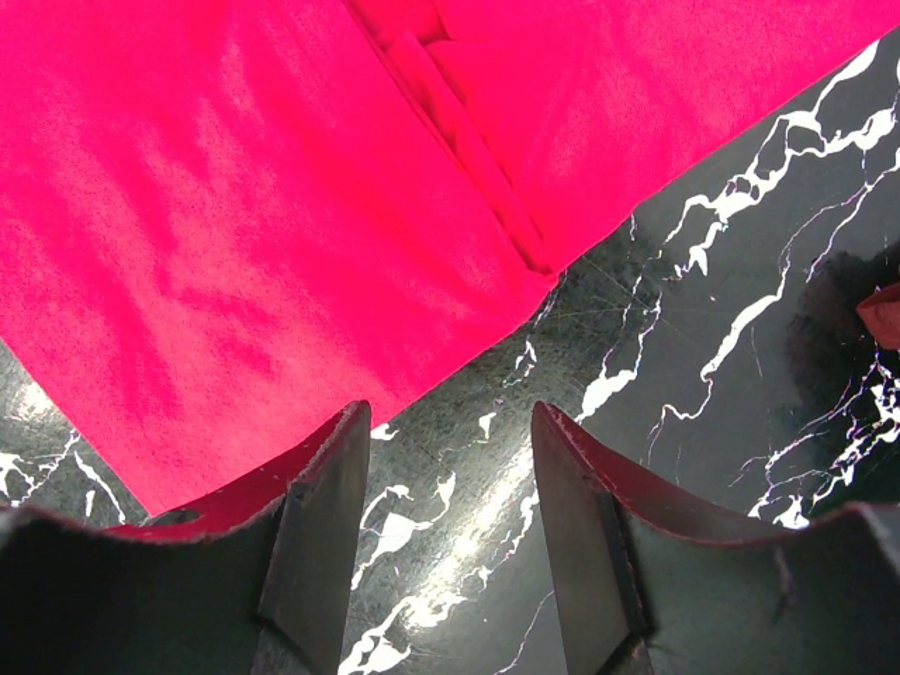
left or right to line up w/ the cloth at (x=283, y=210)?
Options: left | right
left
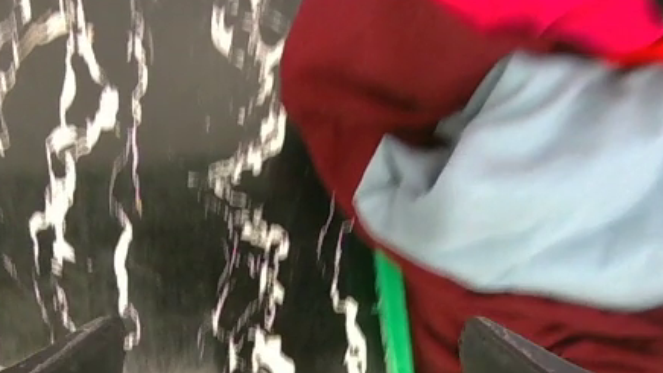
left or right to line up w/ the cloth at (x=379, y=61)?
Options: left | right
right
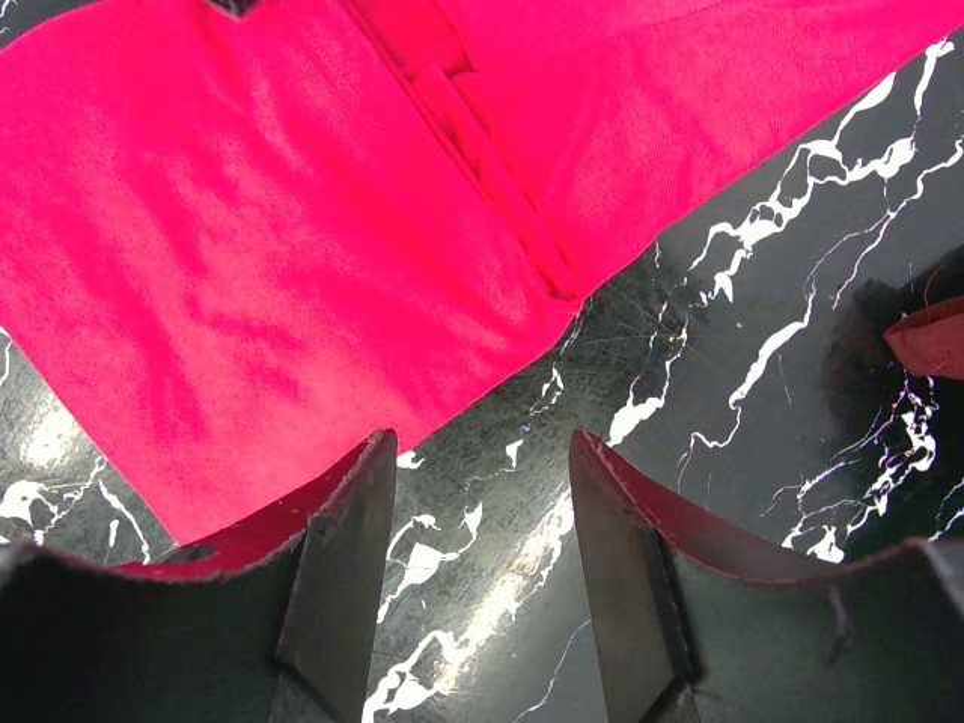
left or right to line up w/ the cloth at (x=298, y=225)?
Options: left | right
left
